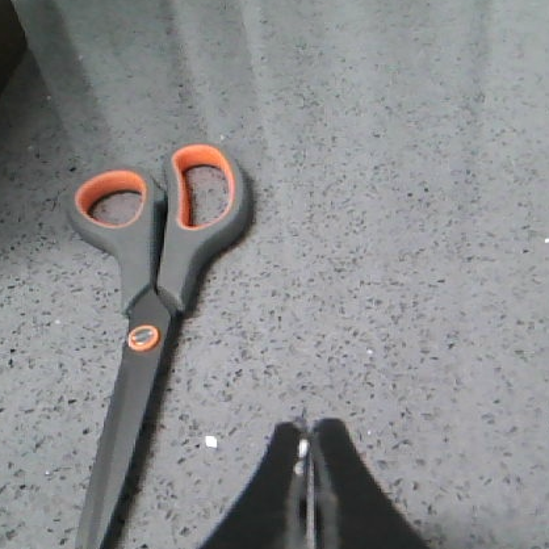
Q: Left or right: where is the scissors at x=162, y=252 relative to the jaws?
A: It's left for the scissors at x=162, y=252.
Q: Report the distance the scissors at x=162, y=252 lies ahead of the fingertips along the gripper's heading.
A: The scissors at x=162, y=252: 5.9 in.
